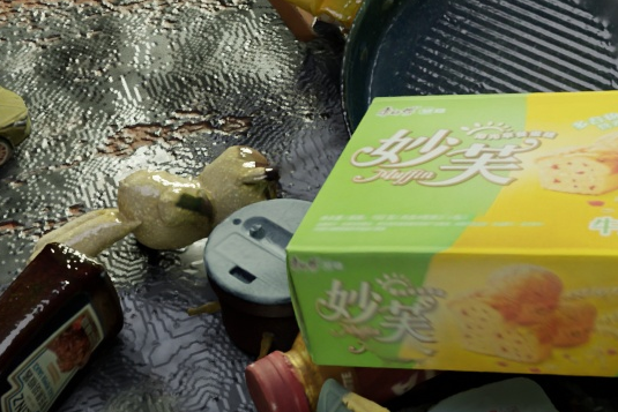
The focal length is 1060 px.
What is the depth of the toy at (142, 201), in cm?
62.9
